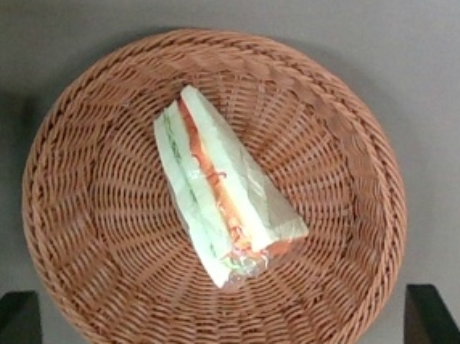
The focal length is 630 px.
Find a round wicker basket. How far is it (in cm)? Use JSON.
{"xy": [111, 320], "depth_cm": 50.9}
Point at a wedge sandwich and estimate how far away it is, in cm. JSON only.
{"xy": [222, 188], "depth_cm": 42.0}
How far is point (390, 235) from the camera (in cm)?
46.5
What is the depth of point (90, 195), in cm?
51.6
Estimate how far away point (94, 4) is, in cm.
49.6
